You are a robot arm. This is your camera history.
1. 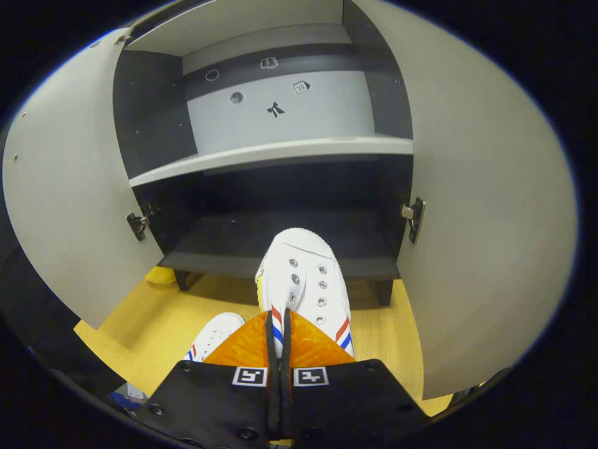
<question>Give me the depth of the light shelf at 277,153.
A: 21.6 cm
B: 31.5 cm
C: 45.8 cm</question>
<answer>A</answer>
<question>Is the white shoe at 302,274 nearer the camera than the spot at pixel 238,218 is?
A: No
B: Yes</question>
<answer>B</answer>
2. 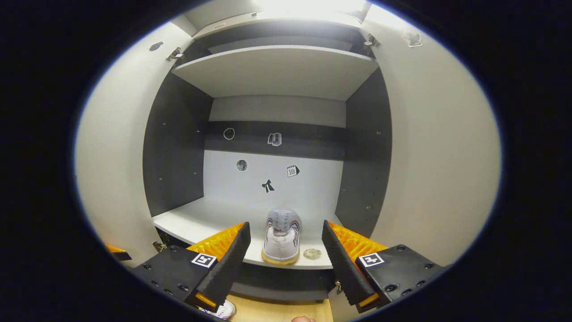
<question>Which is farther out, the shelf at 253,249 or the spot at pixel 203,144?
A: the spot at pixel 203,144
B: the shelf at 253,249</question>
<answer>A</answer>
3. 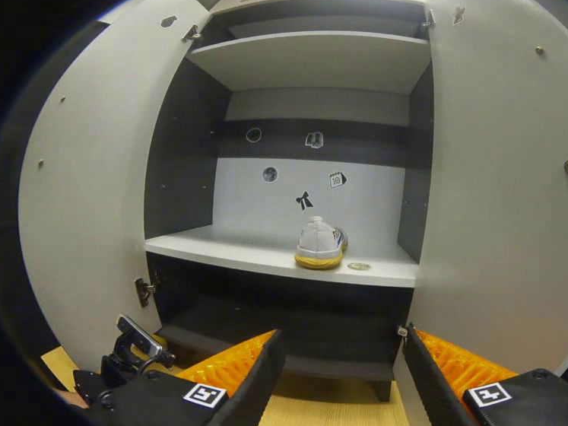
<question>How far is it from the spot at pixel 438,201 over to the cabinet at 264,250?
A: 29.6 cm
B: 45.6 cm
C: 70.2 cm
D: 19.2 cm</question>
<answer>A</answer>
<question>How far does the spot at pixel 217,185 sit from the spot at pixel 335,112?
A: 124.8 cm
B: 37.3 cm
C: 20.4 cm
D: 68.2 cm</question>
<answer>B</answer>
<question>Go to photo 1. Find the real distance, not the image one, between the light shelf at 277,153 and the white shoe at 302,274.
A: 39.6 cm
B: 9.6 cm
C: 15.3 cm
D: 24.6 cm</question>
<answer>C</answer>
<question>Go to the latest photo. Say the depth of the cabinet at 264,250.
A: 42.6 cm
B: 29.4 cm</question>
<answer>A</answer>
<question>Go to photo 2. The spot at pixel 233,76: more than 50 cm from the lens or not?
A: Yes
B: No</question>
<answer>B</answer>
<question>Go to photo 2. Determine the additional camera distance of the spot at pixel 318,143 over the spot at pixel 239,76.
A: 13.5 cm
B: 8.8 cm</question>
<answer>A</answer>
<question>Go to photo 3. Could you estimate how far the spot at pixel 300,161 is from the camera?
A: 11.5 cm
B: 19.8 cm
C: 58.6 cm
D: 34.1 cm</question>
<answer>C</answer>
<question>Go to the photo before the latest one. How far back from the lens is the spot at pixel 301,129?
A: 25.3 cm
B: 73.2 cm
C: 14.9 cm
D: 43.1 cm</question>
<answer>D</answer>
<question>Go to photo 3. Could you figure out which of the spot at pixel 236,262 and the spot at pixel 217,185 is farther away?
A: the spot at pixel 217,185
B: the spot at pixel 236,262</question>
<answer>A</answer>
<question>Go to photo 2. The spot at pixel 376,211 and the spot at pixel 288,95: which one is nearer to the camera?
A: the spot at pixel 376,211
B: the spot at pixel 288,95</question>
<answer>A</answer>
